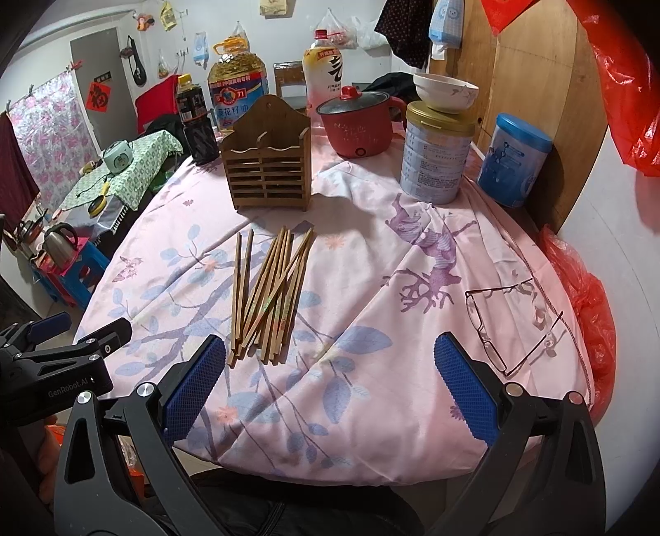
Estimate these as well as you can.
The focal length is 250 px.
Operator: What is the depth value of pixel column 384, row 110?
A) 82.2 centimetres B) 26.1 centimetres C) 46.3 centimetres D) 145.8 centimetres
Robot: C) 46.3 centimetres
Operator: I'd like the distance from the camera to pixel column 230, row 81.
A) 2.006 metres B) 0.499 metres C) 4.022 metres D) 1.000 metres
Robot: B) 0.499 metres
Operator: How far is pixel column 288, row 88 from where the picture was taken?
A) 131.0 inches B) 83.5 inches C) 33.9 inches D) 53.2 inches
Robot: B) 83.5 inches
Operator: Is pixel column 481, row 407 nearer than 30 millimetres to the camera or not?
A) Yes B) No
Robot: B) No
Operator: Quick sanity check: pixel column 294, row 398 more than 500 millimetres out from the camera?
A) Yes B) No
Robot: B) No
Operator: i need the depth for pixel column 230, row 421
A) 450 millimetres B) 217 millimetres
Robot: B) 217 millimetres
